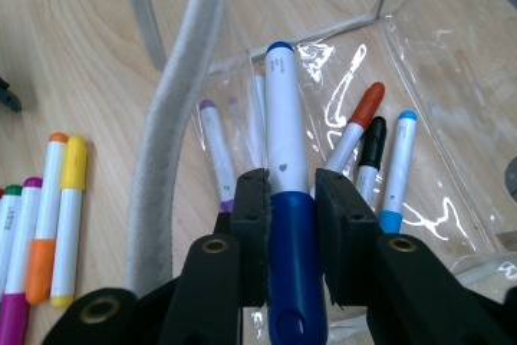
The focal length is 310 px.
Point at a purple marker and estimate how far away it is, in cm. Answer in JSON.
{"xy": [208, 114], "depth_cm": 26.4}
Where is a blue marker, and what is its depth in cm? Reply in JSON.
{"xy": [391, 217], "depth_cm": 23.5}
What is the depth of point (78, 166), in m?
0.25
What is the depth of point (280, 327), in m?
0.09
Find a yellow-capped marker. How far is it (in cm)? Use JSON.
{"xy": [73, 160], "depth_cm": 25.3}
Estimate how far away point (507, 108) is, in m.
0.27
